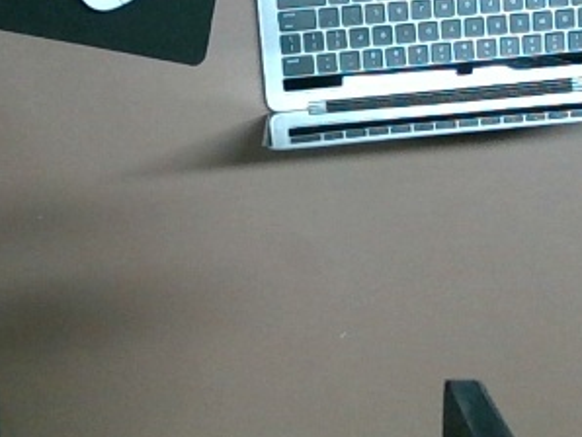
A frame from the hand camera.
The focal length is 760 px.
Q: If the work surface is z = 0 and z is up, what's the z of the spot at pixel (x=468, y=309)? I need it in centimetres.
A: Its height is 0.0 centimetres.
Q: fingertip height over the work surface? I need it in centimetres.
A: The drop is 47.3 centimetres.
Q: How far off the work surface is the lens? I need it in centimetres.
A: It's 62.8 centimetres up.
